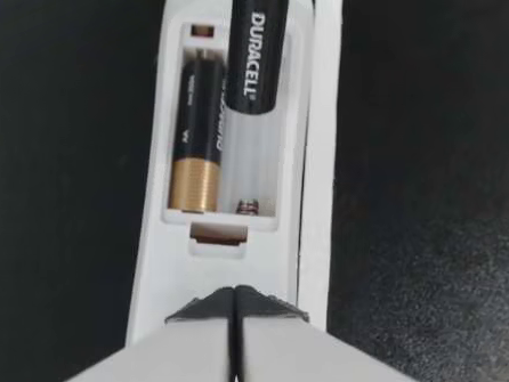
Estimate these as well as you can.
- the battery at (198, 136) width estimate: 1.4 cm
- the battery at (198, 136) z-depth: 21.3 cm
